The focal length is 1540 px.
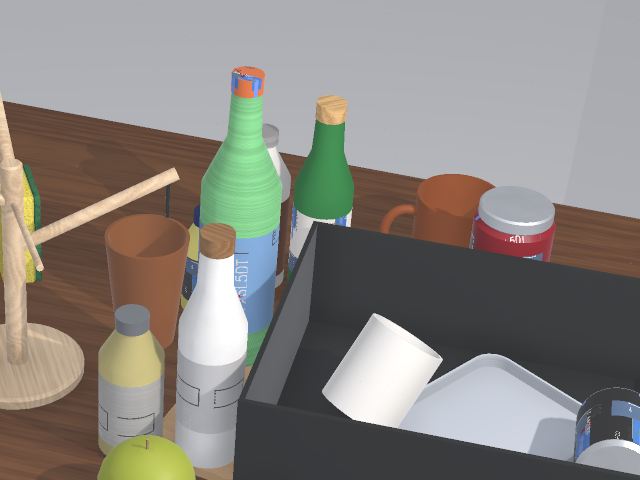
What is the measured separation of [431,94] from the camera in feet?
11.812

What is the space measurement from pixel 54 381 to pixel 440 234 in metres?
0.430

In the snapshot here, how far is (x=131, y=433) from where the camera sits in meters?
1.362

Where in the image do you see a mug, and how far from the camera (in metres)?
(381, 374), 1.376 metres

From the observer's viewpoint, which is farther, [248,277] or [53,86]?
[53,86]

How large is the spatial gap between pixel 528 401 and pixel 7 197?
0.531 metres

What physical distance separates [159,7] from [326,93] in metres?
0.593

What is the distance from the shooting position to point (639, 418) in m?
1.343

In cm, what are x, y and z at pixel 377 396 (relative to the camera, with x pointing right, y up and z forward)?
(5.1, -14.0, 137.7)

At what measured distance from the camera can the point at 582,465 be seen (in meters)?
1.238

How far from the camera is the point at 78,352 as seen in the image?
1488 mm

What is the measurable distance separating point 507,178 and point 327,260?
180.0 centimetres

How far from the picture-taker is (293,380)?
1495 millimetres

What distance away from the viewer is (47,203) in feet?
5.715

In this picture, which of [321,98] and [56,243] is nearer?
[321,98]

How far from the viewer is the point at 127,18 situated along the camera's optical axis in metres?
3.827

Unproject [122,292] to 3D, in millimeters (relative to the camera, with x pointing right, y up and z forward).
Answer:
(-181, -48, 1413)

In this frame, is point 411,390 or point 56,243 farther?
point 56,243
